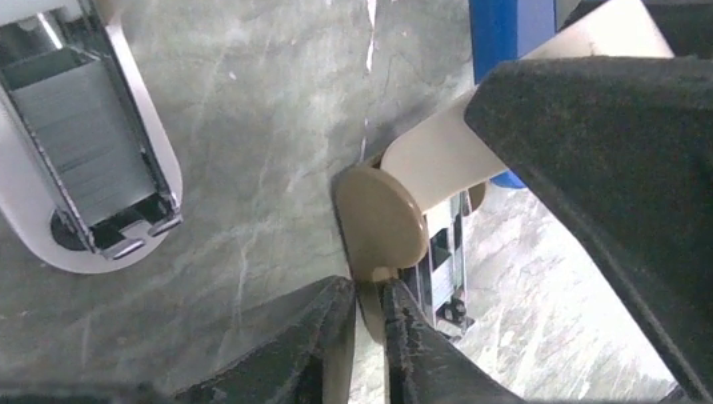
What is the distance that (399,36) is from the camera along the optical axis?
0.467 ft

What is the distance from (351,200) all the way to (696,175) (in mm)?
78

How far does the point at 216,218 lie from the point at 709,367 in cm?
9.3

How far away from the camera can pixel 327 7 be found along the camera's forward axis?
0.126 meters

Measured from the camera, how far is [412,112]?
0.152 meters

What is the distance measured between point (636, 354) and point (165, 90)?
1.080 feet

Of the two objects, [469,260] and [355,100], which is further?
[469,260]

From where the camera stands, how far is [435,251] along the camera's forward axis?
13.4 centimetres

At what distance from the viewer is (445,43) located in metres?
0.154

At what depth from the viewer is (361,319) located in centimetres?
15.9

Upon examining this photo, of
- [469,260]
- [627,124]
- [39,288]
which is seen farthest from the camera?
[469,260]

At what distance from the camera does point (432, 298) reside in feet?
0.459

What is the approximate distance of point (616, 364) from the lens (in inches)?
12.52

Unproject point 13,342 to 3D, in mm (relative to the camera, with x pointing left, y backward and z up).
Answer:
(59, -101, -24)

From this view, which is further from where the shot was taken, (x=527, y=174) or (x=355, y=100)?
(x=355, y=100)

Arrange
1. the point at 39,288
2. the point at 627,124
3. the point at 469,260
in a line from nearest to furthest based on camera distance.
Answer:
1. the point at 627,124
2. the point at 39,288
3. the point at 469,260

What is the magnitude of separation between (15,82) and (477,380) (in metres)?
0.073

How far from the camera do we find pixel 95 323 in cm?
11.0

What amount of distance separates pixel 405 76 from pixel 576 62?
7.1cm

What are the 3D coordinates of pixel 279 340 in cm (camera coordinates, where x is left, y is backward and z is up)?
(1.3, -9.9, -2.4)

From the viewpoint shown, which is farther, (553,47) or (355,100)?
(355,100)

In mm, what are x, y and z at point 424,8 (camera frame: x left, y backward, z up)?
(-17, -145, 48)

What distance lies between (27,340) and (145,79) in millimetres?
50
